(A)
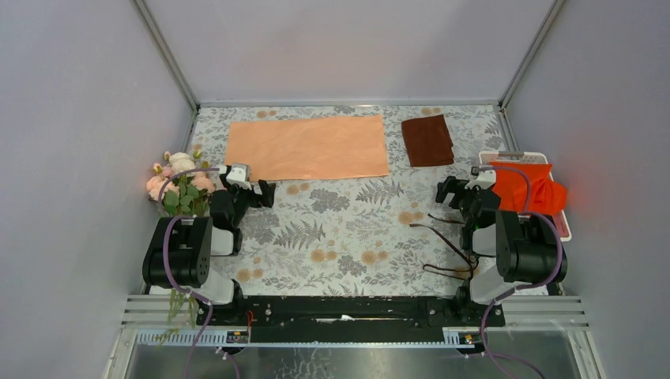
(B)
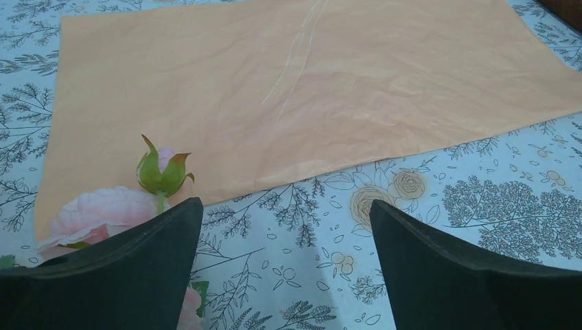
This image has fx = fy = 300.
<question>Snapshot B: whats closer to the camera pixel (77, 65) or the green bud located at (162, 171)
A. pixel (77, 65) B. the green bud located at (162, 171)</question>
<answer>B</answer>
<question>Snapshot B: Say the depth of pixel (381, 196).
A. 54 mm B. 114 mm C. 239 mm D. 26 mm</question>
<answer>C</answer>
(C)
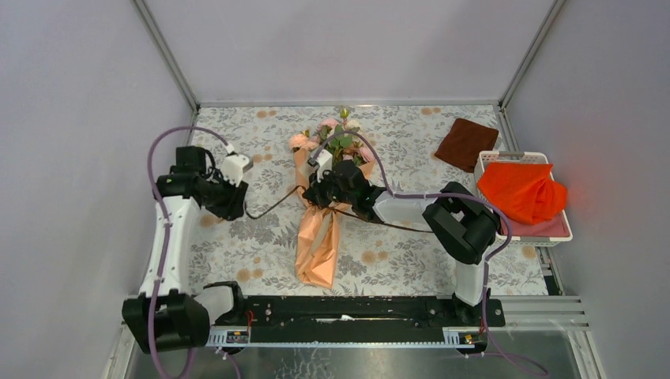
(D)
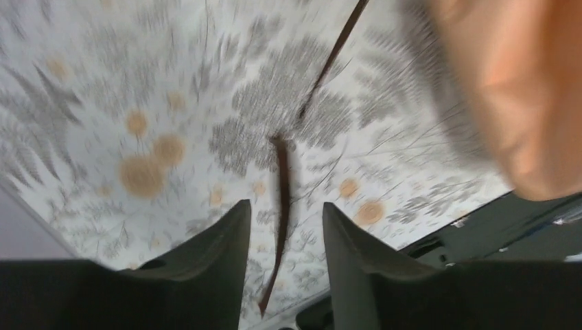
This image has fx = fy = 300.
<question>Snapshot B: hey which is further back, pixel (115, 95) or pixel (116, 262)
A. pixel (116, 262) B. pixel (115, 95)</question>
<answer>B</answer>
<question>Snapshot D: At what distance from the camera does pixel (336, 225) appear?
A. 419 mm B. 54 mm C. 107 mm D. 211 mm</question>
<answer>C</answer>
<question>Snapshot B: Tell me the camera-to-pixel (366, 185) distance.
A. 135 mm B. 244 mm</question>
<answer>B</answer>
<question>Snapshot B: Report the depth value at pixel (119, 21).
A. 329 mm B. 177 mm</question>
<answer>A</answer>
